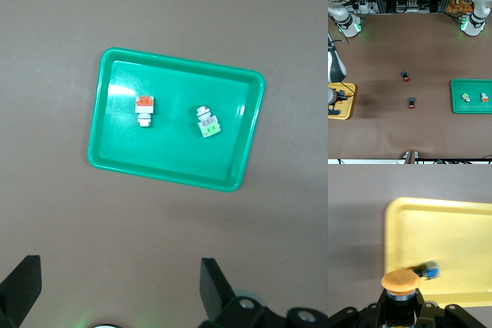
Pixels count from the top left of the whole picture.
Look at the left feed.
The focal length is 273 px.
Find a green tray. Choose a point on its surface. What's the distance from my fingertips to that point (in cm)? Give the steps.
Where the fingertips would meet: pixel (121, 273), depth ≈ 16.4 cm
Green tray: pixel (178, 157), depth ≈ 60.5 cm
Forward = object depth - fingertip depth = 60.5 - 16.4 = 44.1 cm
Right of the fingertips ≈ 10.0 cm
Down from the fingertips ≈ -9.2 cm
Distance = √(forward² + right² + down²) = √(44.1² + 10.0² + (-9.2)²) = 46.1 cm
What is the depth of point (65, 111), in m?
0.60
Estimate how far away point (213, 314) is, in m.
0.12
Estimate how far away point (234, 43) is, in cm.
55.4
